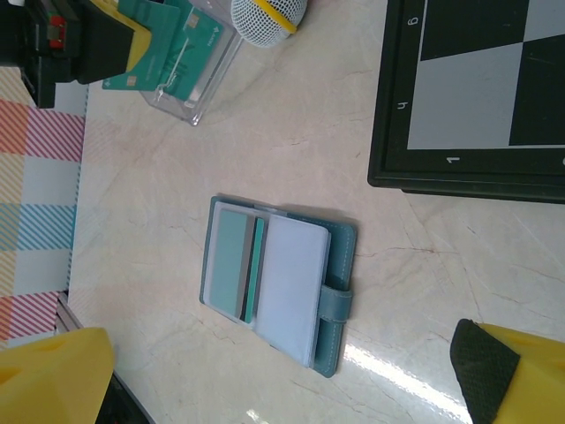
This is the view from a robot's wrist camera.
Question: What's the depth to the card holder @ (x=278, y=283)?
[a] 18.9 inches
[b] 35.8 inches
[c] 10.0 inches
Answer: [c] 10.0 inches

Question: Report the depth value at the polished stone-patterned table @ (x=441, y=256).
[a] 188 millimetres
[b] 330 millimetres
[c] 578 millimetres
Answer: [a] 188 millimetres

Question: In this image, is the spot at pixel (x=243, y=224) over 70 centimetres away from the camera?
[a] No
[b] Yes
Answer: [a] No

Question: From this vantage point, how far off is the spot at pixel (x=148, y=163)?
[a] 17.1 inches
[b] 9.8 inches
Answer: [a] 17.1 inches

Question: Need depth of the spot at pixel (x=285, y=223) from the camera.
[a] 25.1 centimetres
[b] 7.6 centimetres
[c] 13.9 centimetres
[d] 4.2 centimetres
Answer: [a] 25.1 centimetres

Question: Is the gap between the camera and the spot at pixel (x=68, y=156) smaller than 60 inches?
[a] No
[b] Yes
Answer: [b] Yes

